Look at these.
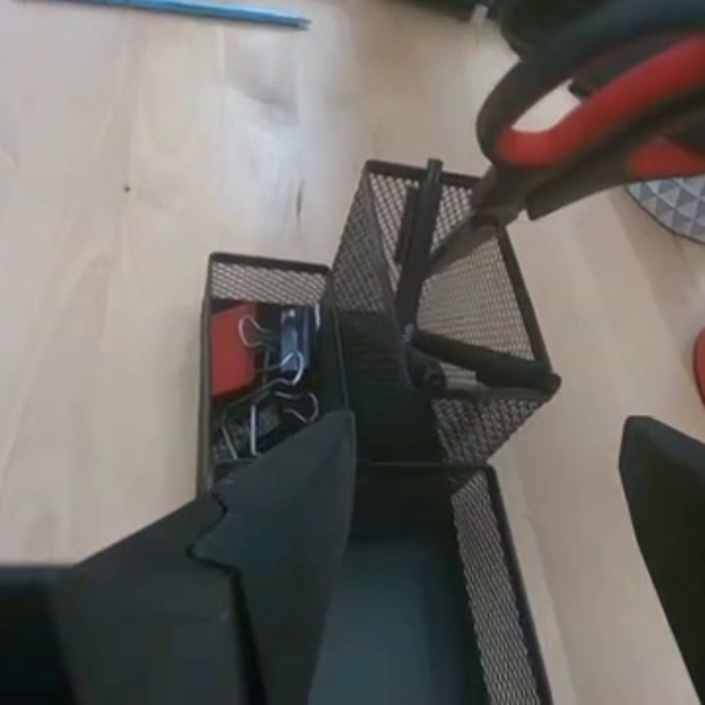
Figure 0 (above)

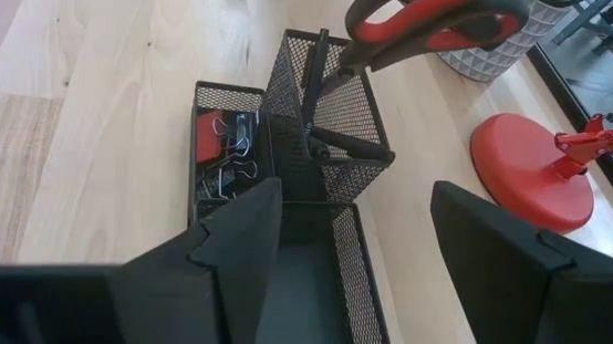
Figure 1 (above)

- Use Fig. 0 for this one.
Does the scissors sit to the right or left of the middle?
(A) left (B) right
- B
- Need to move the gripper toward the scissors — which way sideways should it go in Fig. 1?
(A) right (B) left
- A
